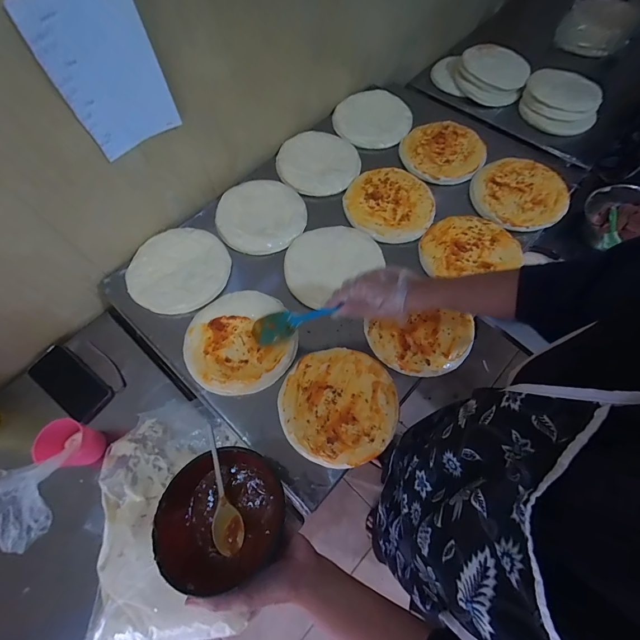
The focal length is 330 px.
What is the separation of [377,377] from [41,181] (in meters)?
0.62

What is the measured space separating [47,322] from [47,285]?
95mm

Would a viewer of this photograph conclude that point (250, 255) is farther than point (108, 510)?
Yes

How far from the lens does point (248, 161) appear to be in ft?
2.68

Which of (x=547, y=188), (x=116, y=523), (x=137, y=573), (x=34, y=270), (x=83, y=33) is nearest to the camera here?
(x=83, y=33)

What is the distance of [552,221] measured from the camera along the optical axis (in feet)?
2.33

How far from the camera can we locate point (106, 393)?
663 millimetres

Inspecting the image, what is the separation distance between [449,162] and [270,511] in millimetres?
811

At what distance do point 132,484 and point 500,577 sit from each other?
1.779ft

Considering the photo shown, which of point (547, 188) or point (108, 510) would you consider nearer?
point (108, 510)

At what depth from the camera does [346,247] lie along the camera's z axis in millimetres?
708

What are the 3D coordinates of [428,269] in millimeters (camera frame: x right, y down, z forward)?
(221, -103, 674)

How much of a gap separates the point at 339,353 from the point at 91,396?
0.50 m

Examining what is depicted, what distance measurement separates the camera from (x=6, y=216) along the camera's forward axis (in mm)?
499

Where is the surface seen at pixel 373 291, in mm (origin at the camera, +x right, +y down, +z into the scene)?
(76, -41, 473)

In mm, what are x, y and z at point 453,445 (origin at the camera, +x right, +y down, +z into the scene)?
(145, 136, 359)

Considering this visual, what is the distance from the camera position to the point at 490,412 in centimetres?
31.5

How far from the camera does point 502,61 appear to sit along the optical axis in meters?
1.01

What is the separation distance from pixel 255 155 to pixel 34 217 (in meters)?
0.48

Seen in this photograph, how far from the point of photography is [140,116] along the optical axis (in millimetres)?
547

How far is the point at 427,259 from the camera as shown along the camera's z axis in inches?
27.08

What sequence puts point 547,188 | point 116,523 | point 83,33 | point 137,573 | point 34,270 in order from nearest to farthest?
point 83,33
point 137,573
point 116,523
point 34,270
point 547,188
